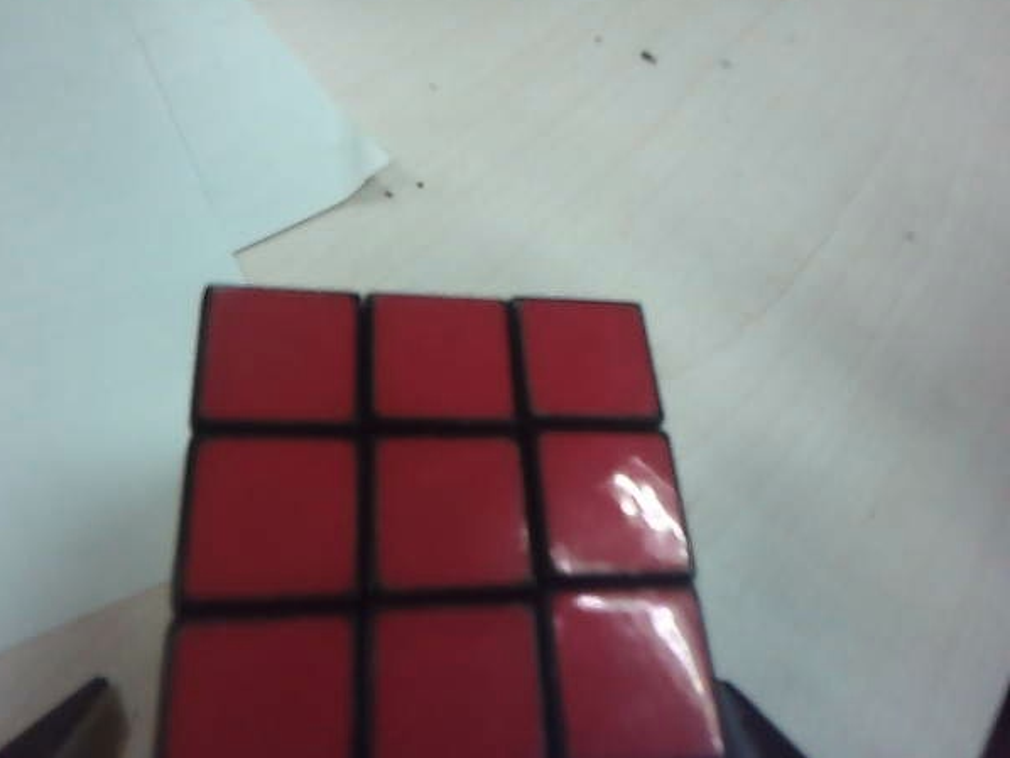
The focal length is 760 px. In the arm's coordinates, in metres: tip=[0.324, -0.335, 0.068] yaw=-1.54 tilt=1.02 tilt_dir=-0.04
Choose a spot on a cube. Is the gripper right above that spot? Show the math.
Cube: at (438, 534)
Where the gripper would land: (409, 688)
Offset right in the picture: about 0.000 m
Offset up in the picture: about 0.013 m
Picture right, in the arm's axes = (cos(yaw), sin(yaw)) = (cos(-1.54), sin(-1.54)) = (0.031, -1.000)
Picture up, in the arm's axes = (-sin(yaw), cos(yaw)) = (1.000, 0.031)
Move = offset right * picture right + offset up * picture up = 0.000 * (0.031, -1.000) + 0.013 * (1.000, 0.031) = (0.013, 0.000) m
Target = tip + move = (0.324, -0.335) + (0.013, 0.000) = (0.337, -0.335) m
Length of the move = sqrt(0.013^2 + 0.000^2) = 0.013 m
Lined up (within 0.02 m)? 0.013 < 0.02, so yes
